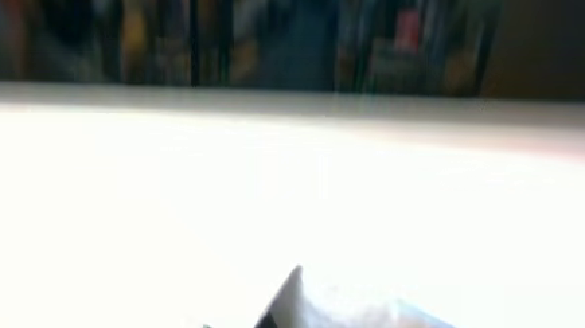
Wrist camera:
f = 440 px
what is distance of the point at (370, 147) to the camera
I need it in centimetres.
39.6 centimetres

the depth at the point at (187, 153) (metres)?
0.403 metres

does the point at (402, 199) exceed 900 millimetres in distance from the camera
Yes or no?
No

